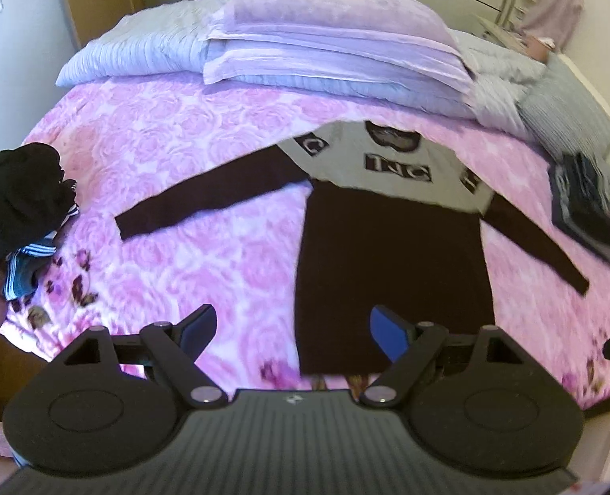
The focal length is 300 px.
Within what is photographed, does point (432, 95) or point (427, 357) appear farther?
point (432, 95)

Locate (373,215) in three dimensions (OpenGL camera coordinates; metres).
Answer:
(0.127, 0.059, -0.528)

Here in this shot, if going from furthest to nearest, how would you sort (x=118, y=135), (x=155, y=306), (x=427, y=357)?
1. (x=118, y=135)
2. (x=155, y=306)
3. (x=427, y=357)

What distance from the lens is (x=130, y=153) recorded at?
55.6 centimetres

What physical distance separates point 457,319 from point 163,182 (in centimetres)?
60.5

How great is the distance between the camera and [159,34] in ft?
1.97

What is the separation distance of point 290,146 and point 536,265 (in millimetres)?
620

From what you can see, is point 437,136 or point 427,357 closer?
point 427,357

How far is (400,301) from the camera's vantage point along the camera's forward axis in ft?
1.48

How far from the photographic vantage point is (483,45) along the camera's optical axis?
0.85m

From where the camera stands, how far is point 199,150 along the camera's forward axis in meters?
0.58

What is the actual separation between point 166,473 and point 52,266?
0.57 meters

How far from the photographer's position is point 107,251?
435 mm

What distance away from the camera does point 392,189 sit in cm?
56.7

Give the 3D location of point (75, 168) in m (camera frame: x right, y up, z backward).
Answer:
(-0.540, 0.184, -0.518)

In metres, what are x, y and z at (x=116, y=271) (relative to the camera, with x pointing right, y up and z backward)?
(-0.317, -0.043, -0.420)

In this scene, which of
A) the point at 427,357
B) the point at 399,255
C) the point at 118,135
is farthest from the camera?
the point at 118,135

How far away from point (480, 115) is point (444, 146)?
22.0 cm

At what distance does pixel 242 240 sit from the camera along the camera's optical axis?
479 mm

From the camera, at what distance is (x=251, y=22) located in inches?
21.61

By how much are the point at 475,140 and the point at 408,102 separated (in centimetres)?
22.1

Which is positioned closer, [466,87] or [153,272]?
[153,272]

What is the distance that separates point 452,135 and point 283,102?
0.46 meters
